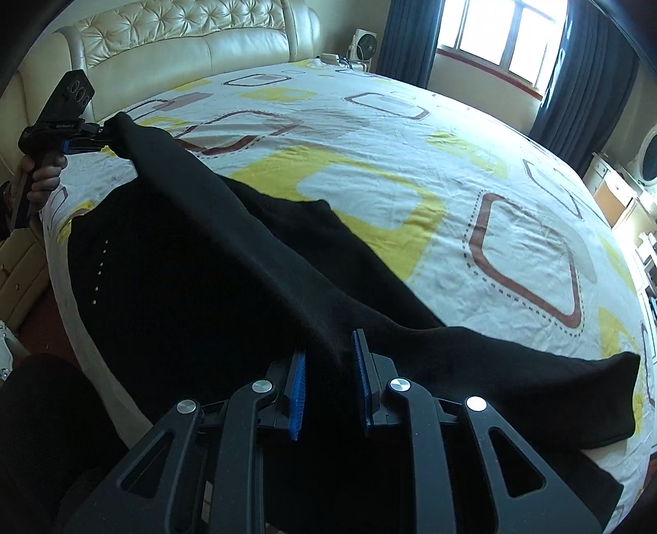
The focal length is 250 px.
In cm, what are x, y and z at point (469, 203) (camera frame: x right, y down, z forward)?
(20.2, -10.4, 32.2)

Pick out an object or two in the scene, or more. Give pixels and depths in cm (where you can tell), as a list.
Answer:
- bed sheet (370, 164): 34.4 cm
- loose leg (534, 370)
- cream headboard (185, 41)

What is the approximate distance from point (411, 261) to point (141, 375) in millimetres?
250

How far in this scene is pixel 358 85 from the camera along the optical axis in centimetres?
79.8

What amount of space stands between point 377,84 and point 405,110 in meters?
0.44

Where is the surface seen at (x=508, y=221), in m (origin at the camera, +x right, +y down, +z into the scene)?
(0.270, -0.082, 0.313)

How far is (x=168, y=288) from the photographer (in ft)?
0.48

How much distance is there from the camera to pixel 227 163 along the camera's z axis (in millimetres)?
314

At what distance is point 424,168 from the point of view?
368mm

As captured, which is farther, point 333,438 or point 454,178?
point 454,178

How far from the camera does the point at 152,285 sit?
0.485ft

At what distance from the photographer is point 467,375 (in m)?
0.14

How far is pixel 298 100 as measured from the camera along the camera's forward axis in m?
0.56

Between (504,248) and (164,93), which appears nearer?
(504,248)

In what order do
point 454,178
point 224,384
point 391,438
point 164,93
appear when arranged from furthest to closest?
1. point 164,93
2. point 454,178
3. point 224,384
4. point 391,438

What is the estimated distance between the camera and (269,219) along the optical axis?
0.22 metres

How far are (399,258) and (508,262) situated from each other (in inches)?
6.05

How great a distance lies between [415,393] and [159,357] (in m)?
0.16
